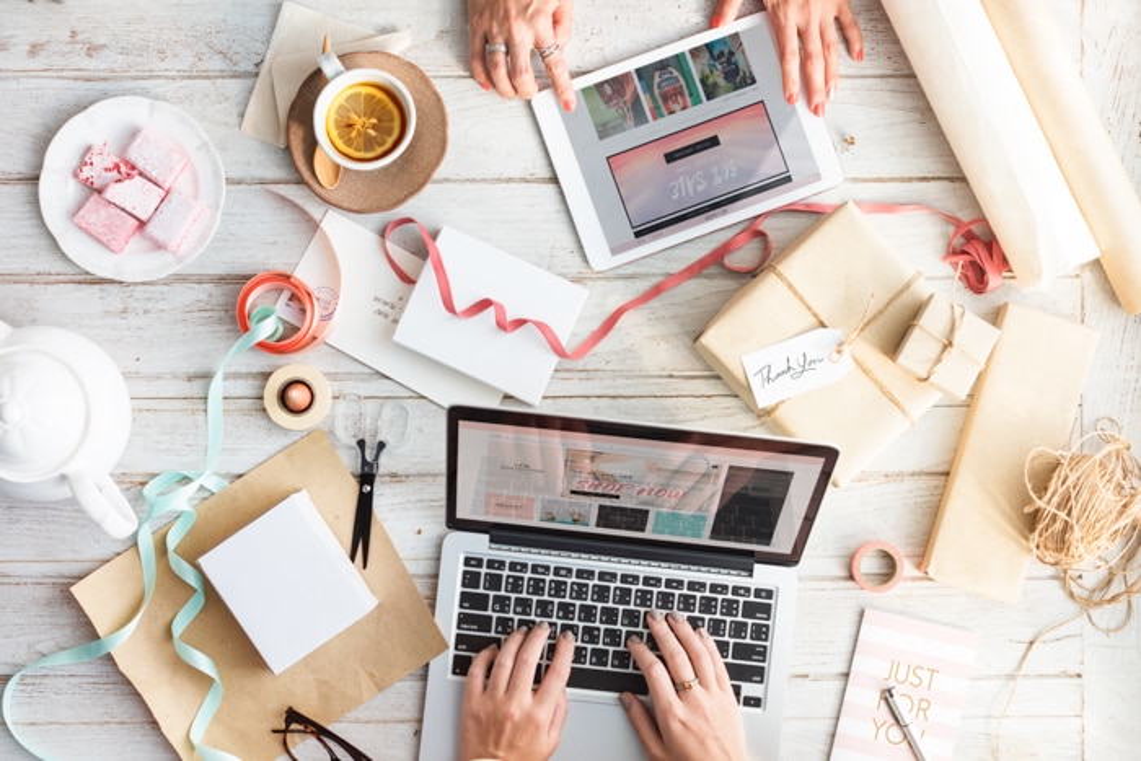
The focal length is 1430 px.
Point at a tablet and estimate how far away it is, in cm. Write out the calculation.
Location: (682, 144)
Edge pixels: (561, 180), (806, 108)
Size in the image = sqrt((806 - 561)^2 + (180 - 108)^2) = 255 px
True size: about 22.1 cm
Depth = focal length * true size / size in the image = 1430 * 22.1 / 255 = 123.9 cm
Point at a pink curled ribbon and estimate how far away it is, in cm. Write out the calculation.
Location: (964, 256)
Edge pixels: (401, 281), (998, 246)
Size in the image = sqrt((998 - 401)^2 + (281 - 246)^2) = 598 px
True size: about 51.9 cm
Depth = focal length * true size / size in the image = 1430 * 51.9 / 598 = 124.1 cm
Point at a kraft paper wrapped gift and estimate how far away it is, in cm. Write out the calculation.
Location: (1004, 447)
Edge pixels: (962, 587), (1053, 316)
Size in the image = sqrt((1053 - 962)^2 + (587 - 316)^2) = 286 px
True size: about 24.9 cm
Depth = focal length * true size / size in the image = 1430 * 24.9 / 286 = 124.5 cm
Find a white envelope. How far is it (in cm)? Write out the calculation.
Location: (377, 310)
Edge pixels: (315, 235), (481, 406)
Size in the image = sqrt((481 - 315)^2 + (406 - 235)^2) = 238 px
True size: about 20.7 cm
Depth = focal length * true size / size in the image = 1430 * 20.7 / 238 = 124.4 cm
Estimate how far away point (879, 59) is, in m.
1.253
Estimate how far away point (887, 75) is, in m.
1.253
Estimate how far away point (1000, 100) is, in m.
1.207
